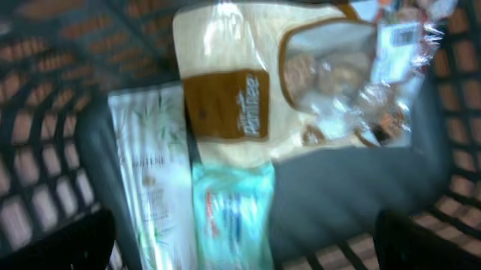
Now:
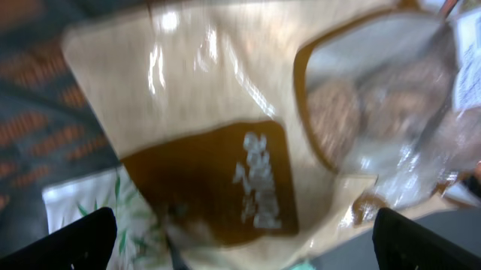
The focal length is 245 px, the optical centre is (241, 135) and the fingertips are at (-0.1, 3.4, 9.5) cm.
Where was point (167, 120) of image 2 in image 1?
[210, 62]
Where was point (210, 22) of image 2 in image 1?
[240, 12]
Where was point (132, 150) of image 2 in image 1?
[188, 76]
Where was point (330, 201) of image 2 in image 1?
[289, 125]
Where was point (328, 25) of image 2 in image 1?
[303, 22]
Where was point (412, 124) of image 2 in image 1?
[345, 88]
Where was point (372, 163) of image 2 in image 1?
[316, 107]
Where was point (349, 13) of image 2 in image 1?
[316, 16]
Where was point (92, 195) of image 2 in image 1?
[143, 105]
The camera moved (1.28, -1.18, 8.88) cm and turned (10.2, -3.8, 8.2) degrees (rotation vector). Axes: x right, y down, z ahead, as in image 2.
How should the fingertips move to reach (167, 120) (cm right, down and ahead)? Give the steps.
In image 1: (210, 62)
Lens distortion: small
Without the rotation = (210, 62) rotated by (-10.2, 3.8, -8.2) degrees = (221, 112)
Parallax in x = 221 − 167 = 54 px
Pixels from centre = 221 − 241 = -20 px
Depth = (focal length × move right − pixels from centre × move ahead) / parallax = (245 × 1.28 − (-20) × 8.88) / 54 = (313.6 − (-177.6)) / 54 = 491.2 / 54 = 9.1 cm
Right of the camera = (x − centre x) × depth / focal length = (167 − 241) × 9.1 / 245 = -2.7 cm
Down from the camera = (y − centre y) × depth / focal length = (120 − 135) × 9.1 / 245 = -0.6 cm
From the fingertips = (right, down, depth) − fingertips = (-2.7, -0.6, 9.1) − (-0.1, 3.4, 9.5) = (-2.6, -4.0, -0.4) cm
Between the fingers? no
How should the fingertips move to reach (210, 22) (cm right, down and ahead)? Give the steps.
In image 1: (240, 12)
Lens distortion: small
Without the rotation = (240, 12) rotated by (-10.2, 3.8, -8.2) degrees = (242, 63)
Parallax in y = 63 − 22 = 41 px
Pixels from centre = 63 − 135 = -72 px
Depth = (focal length × move down − pixels from centre × move ahead) / parallax = (245 × (-1.18) − (-72) × 8.88) / 41 = (-289.1 − (-639.36)) / 41 = 350.26 / 41 = 8.5 cm
Right of the camera = (x − centre x) × depth / focal length = (210 − 241) × 8.5 / 245 = -1.1 cm
Down from the camera = (y − centre y) × depth / focal length = (22 − 135) × 8.5 / 245 = -3.9 cm
From the fingertips = (right, down, depth) − fingertips = (-1.1, -3.9, 8.5) − (-0.1, 3.4, 9.5) = (-1.0, -7.3, -1.0) cm
Between the fingers? no
